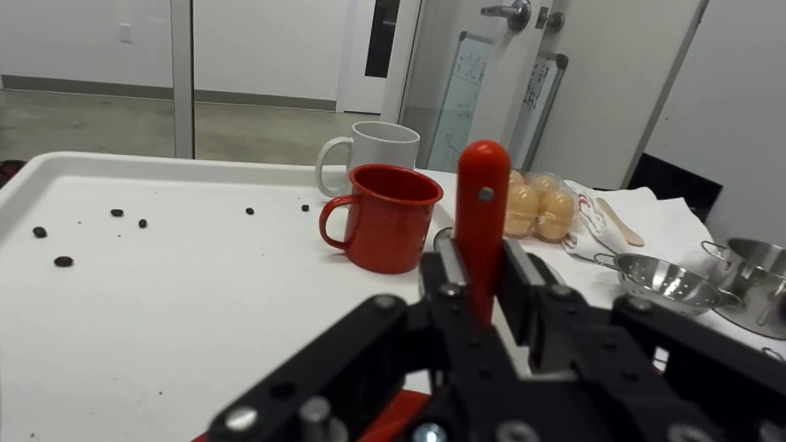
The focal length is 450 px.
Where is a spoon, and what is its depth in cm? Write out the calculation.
Position in the image: (484, 184)
Endpoints: (453, 229), (504, 234)
Apparent span = √((504 − 453)² + (234 − 229)²) = 51 px
Real span ≈ 1.8 cm
Depth = focal length × real span ÷ apparent span = 450 × 1.8 ÷ 51 = 15.9 cm
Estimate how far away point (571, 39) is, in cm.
125.2
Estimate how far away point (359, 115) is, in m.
3.387
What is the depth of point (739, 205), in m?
0.854
